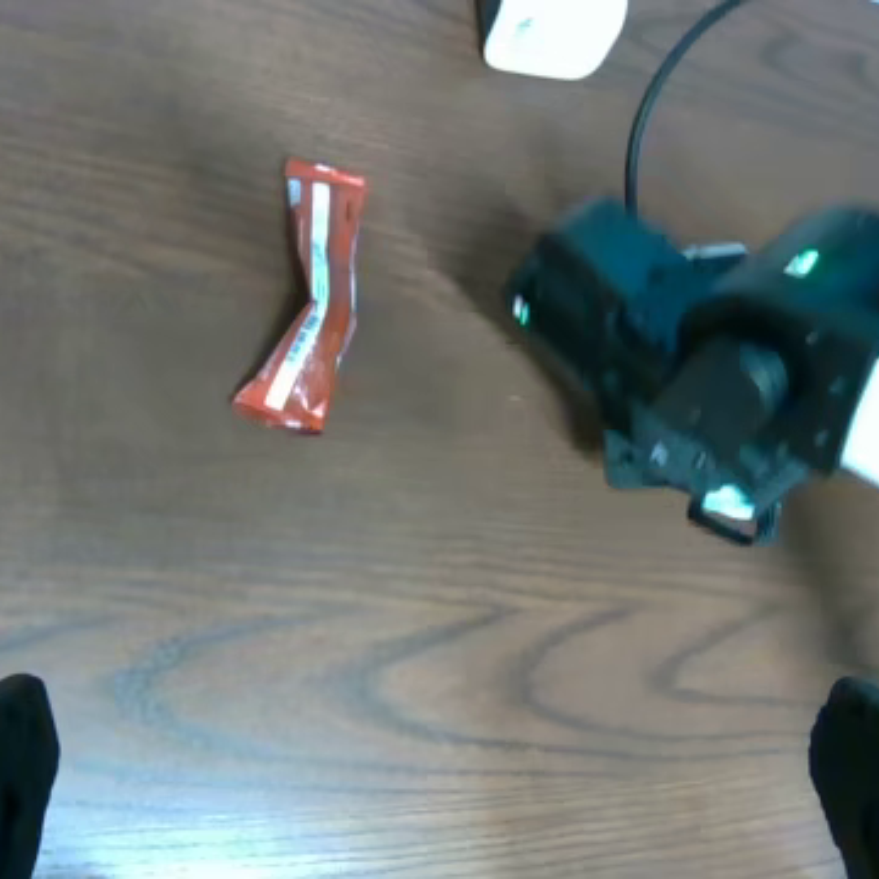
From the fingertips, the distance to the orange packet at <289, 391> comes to 35.0 cm.
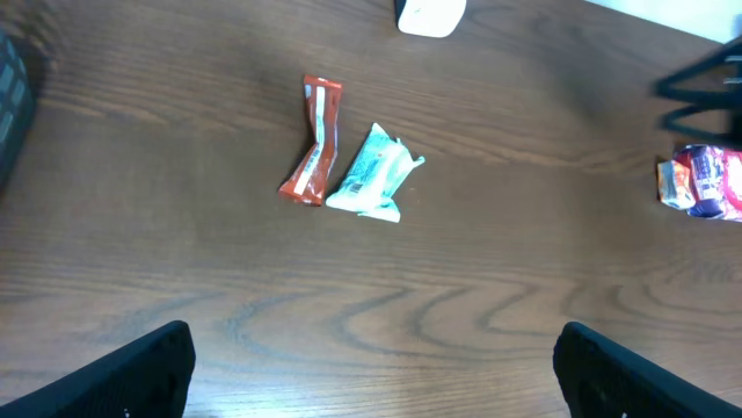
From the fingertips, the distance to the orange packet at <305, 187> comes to 35.0 cm.
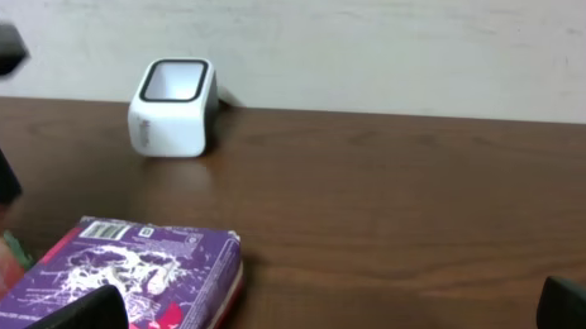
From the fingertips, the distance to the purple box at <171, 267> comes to 18.5 cm.
